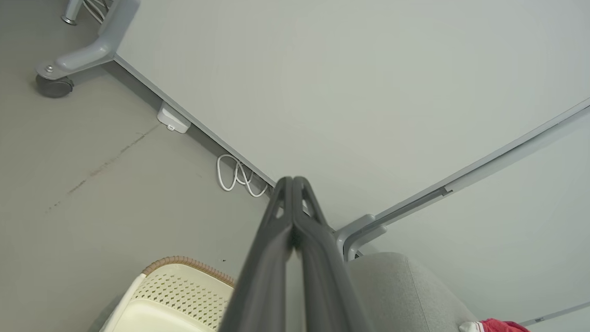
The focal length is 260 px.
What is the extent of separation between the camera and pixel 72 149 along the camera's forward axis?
52.7 cm

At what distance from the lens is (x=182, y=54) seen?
653mm

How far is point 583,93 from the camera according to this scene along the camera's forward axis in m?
0.613

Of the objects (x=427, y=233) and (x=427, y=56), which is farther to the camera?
(x=427, y=233)

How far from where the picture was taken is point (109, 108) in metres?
0.649

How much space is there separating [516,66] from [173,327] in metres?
0.960

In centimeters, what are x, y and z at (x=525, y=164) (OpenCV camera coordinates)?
(70.4, -0.6, 73.8)

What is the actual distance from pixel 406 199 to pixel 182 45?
32.42 inches

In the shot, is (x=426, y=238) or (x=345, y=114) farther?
(x=426, y=238)

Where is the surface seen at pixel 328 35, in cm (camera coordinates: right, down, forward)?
(8.0, -31.2, 60.0)

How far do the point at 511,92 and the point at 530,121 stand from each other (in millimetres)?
122

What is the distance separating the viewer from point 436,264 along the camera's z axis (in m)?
1.041

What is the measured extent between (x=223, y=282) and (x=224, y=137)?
0.459 m

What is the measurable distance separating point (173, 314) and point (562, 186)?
115.0cm

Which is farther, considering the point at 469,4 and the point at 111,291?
the point at 469,4

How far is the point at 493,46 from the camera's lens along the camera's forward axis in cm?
58.0

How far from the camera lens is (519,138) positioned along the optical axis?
2.316 feet

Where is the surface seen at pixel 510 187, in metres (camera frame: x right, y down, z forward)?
(0.699, 0.070, 0.789)

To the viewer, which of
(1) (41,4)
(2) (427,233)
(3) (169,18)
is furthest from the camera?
(2) (427,233)

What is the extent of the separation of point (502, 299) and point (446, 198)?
753mm

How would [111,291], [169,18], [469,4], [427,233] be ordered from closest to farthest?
[111,291]
[469,4]
[169,18]
[427,233]

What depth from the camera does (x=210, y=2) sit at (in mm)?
582

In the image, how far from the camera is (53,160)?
0.489 meters
